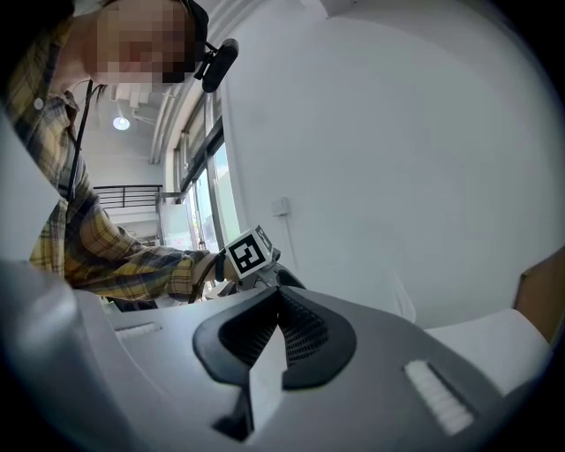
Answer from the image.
The point at column 177, row 276 lies at roughly 214mm from the camera.
The point at column 290, row 136 lies at roughly 604mm from the camera.
The point at column 229, row 208 lies at roughly 1595mm from the camera.
The point at column 344, row 156 lies at roughly 466mm from the camera.
The point at column 183, row 169 lies at roughly 2855mm from the camera.
The point at column 311, row 253 lies at roughly 604mm from the camera.
